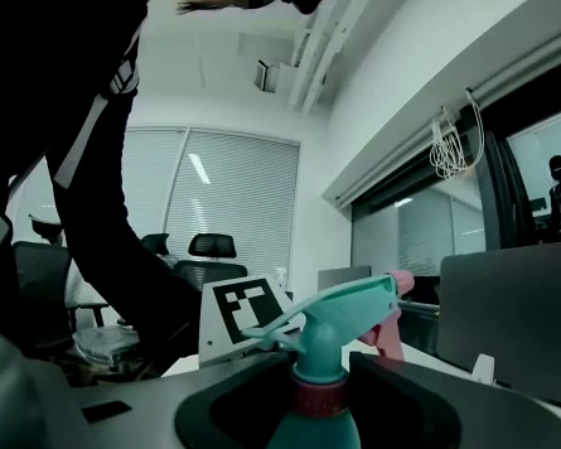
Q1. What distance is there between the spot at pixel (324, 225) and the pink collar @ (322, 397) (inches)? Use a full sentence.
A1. Measured point to point, the spot at pixel (324, 225) and the pink collar @ (322, 397) are 70.5 in apart.

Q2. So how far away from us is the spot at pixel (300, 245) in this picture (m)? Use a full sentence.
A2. Relative to the camera, the spot at pixel (300, 245) sits at a depth of 1.743 m.

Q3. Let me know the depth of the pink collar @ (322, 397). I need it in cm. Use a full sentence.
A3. The range from the camera to the pink collar @ (322, 397) is 6.9 cm.

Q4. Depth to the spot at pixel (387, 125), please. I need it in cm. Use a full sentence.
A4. The spot at pixel (387, 125) sits 88.0 cm from the camera.

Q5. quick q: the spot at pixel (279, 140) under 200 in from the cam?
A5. Yes

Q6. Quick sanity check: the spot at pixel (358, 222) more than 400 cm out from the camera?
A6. No

